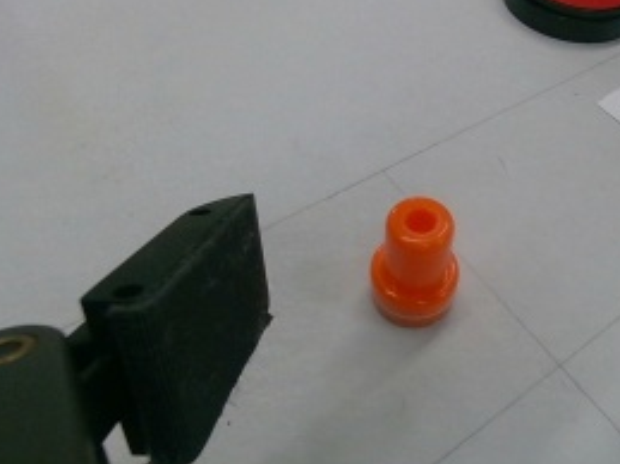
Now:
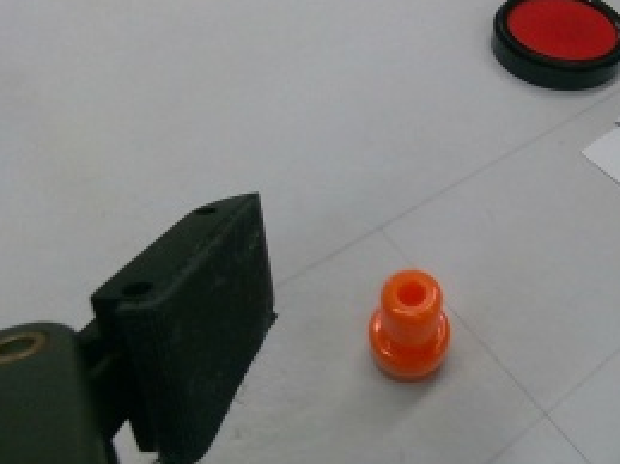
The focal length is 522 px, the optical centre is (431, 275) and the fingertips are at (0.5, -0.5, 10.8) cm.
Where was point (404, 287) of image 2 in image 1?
[413, 214]
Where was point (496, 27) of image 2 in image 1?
out of view
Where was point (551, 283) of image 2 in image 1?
[566, 232]
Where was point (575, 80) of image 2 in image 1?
[591, 31]
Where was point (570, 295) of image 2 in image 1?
[586, 245]
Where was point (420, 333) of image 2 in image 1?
[427, 269]
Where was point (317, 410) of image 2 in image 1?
[311, 354]
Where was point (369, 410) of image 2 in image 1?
[369, 355]
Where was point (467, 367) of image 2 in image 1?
[476, 314]
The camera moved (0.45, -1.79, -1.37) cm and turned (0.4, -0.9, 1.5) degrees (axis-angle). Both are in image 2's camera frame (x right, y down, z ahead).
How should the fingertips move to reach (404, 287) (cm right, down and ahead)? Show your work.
Match in image 1: (413, 214)
Lens distortion: small
With the camera's turn undone = (413, 214) rotated by (-0.4, 0.9, -1.5) degrees = (420, 218)
Parallax in y = 218 - 287 = -69 px
Pixels from centre = 218 - 275 = -57 px
Depth = (focal length * move down - pixels from centre * move ahead) / parallax = (522 * (-1.79) - (-57) * (-1.37)) / (-69) = (-934.38 - 78.09) / (-69) = -1012.47 / (-69) = 14.7 cm
Right of the camera = (x - centre x) * depth / focal length = (404 - 431) * 14.7 / 522 = -0.8 cm
Down from the camera = (y - centre y) * depth / focal length = (287 - 275) * 14.7 / 522 = 0.3 cm
From the fingertips = (right, down, depth) - fingertips = (-0.8, 0.3, 14.7) - (0.5, -0.5, 10.8) = (-1.3, 0.8, 3.9) cm
Would the fingertips close on that exact spot? no
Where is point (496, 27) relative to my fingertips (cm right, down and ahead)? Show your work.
Match in image 1: out of view, so can't triangulate
Depth by eye: about 25.7 cm
Right of the camera = (x - centre x) * depth / focal length = (496 - 431) * 25.7 / 522 = 3.2 cm
Down from the camera = (y - centre y) * depth / focal length = (27 - 275) * 25.7 / 522 = -12.2 cm
From the fingertips = (right, down, depth) - fingertips = (3.2, -12.2, 25.7) - (0.5, -0.5, 10.8) = (2.7, -11.7, 14.9) cm
Would the fingertips close on that exact spot? no
